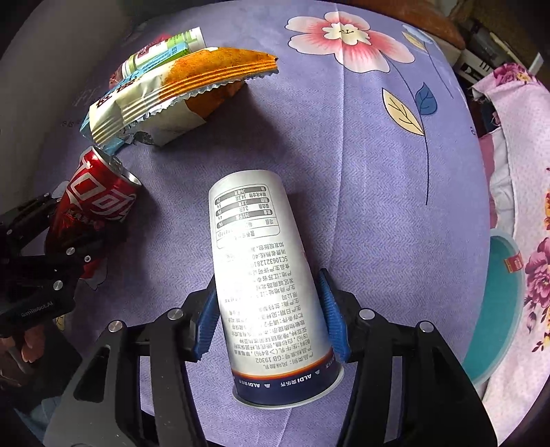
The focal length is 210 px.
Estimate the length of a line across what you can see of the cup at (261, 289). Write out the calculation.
Real size ≈ 4.3 cm
Edge pixels: (218, 297), (314, 281)
Size in the image = √((314 − 218)² + (297 − 281)²) = 97 px
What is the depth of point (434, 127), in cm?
13.7
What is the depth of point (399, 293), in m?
0.115
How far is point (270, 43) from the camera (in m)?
0.176
